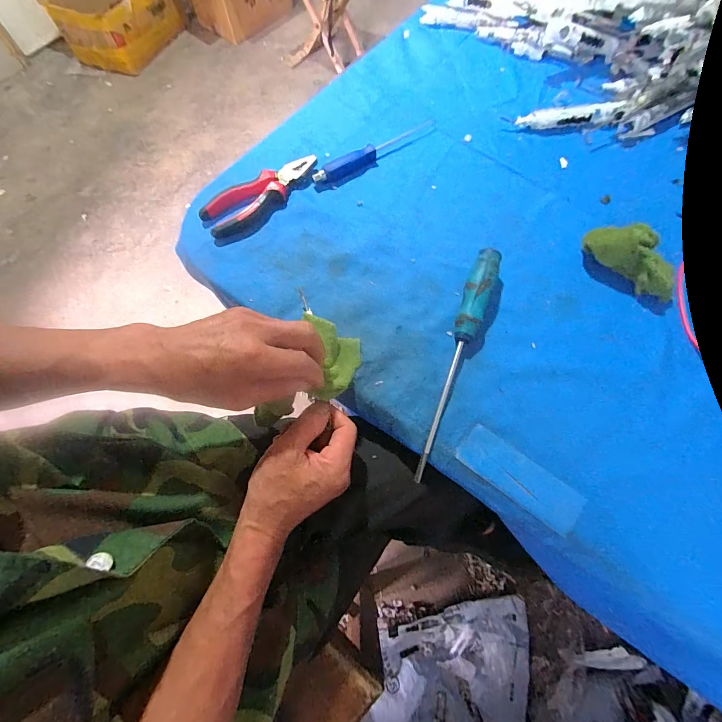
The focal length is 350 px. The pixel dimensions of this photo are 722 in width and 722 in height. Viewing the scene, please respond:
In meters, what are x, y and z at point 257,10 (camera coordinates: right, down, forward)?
(-0.449, -1.520, 1.536)

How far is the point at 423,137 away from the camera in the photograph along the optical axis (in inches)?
19.21

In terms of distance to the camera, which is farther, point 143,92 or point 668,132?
point 143,92

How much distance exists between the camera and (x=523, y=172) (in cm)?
46.3

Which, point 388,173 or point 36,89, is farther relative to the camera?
point 36,89

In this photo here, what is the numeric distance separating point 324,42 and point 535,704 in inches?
85.72

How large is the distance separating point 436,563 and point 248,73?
2006 millimetres

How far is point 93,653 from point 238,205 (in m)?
0.430

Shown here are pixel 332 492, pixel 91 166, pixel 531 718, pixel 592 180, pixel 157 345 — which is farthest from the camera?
pixel 91 166

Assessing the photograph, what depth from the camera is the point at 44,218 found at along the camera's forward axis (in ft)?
4.081

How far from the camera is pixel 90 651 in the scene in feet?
0.739

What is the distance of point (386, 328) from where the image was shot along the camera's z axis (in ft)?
1.248

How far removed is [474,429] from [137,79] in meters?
2.012

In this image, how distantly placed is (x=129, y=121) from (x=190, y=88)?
0.286 m

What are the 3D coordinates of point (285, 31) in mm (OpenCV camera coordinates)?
(-331, -1439, 1548)

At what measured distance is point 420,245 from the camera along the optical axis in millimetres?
426

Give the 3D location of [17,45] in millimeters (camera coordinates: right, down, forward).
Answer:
(-1452, -1334, 1499)

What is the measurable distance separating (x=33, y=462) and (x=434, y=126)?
588 millimetres

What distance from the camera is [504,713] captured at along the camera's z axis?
0.730 meters

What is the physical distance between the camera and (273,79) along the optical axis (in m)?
1.579

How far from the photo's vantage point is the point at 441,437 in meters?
0.338

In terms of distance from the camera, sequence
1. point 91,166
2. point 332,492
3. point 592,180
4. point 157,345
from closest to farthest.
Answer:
point 157,345 → point 332,492 → point 592,180 → point 91,166

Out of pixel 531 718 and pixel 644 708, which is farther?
pixel 531 718
